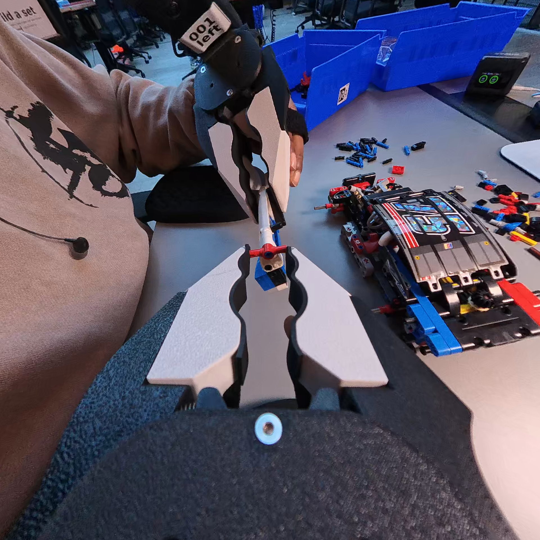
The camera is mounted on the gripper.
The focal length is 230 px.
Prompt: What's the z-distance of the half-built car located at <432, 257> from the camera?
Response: 17.6 cm

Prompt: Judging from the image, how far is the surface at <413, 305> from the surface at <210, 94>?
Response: 25.2 cm

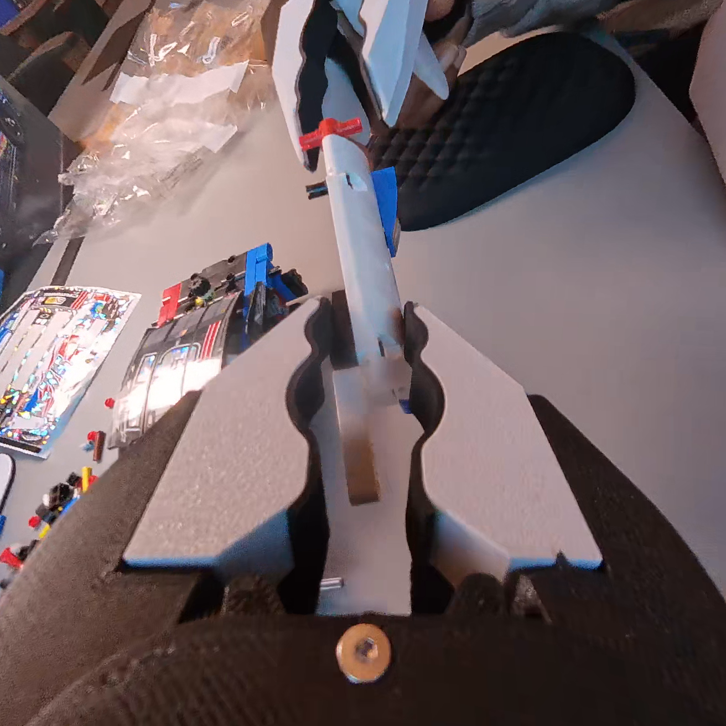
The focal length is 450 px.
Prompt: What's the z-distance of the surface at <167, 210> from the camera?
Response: 49.0 cm

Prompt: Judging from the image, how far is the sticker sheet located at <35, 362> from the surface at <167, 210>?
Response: 20.4 cm

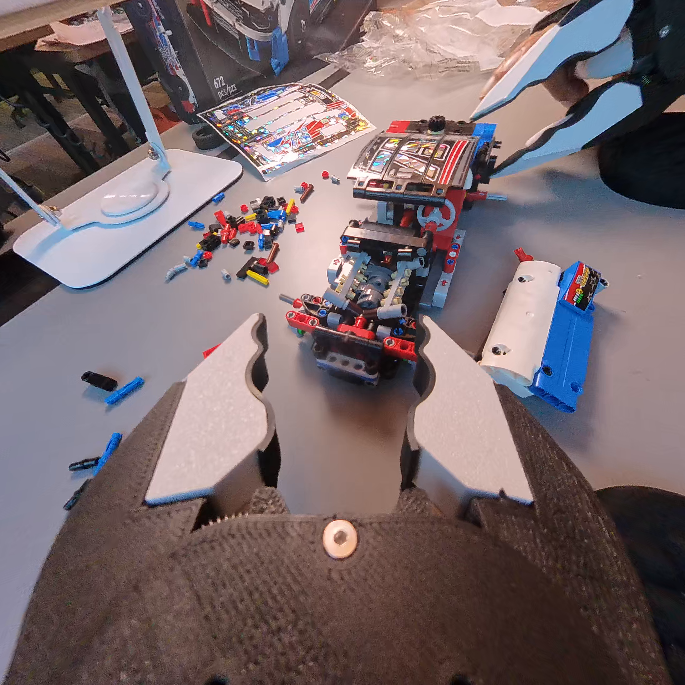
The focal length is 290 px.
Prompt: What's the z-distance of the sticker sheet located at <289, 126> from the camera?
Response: 35.7 cm

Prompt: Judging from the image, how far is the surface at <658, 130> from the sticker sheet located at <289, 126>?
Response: 36.8 cm

